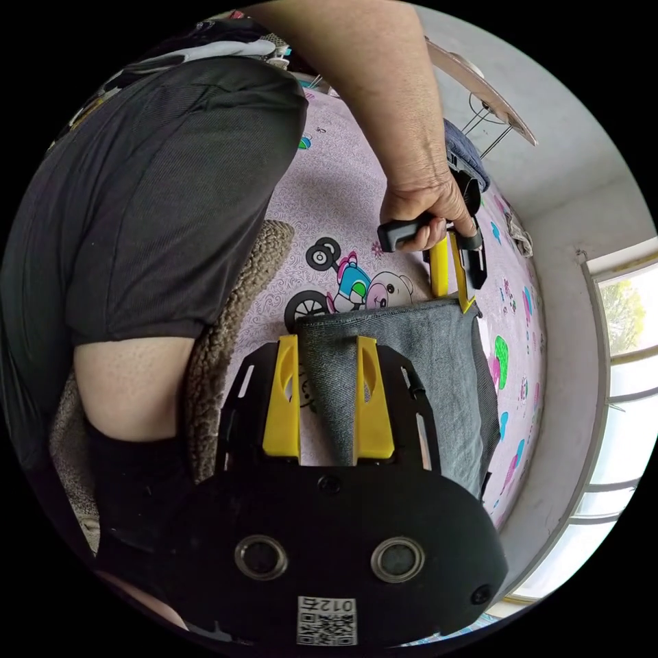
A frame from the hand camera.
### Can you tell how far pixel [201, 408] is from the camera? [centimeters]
9.3 cm

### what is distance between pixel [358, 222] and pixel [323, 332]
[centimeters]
14.9 cm

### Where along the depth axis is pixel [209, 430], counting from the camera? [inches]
3.7 in

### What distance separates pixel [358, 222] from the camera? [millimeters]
202 mm

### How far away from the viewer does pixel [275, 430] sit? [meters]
0.065 m

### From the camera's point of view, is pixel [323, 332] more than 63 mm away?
Yes

